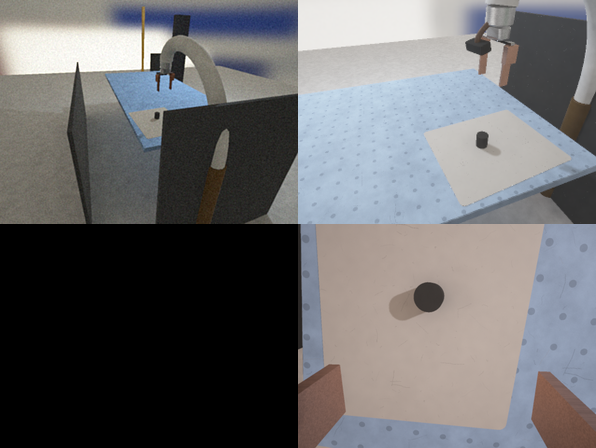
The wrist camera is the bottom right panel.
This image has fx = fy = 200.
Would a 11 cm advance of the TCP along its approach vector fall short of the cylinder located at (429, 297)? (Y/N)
Y.
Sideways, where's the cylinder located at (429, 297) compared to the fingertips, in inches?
0.9 left
